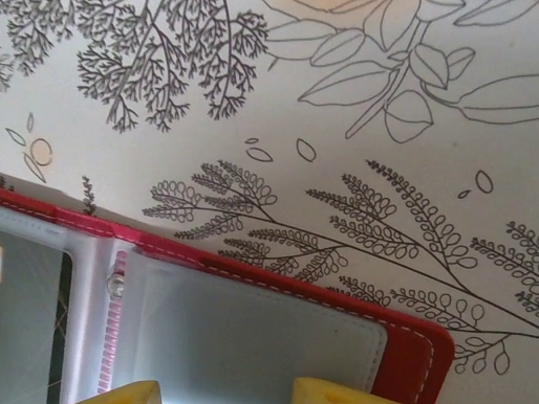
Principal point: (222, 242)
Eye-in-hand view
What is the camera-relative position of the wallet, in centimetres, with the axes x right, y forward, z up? (-4.8, 11.0, -1.7)
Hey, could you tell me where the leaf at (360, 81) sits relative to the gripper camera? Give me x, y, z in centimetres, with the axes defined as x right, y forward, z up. (2.8, 8.2, 3.2)
